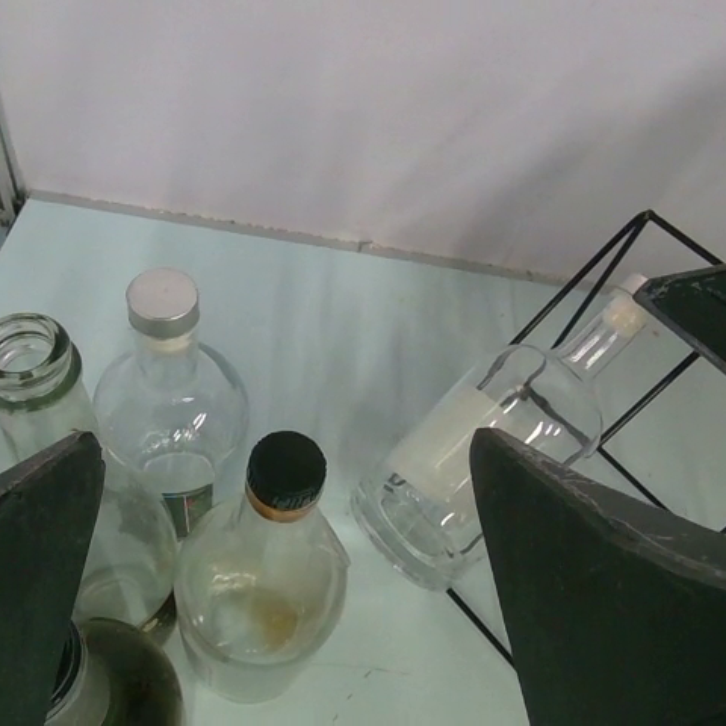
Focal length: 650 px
Which direction, left or right from the camera's perspective, does the black cap at pixel [288, 460] travel if someone pushes it directly away from the silver cap at pixel [164, 288]?
[A] right [B] left

A

If this photo were flipped horizontally, which side of the silver cap at pixel [164, 288] would the black cap at pixel [288, 460] appear on, right or left?
[A] left [B] right

A

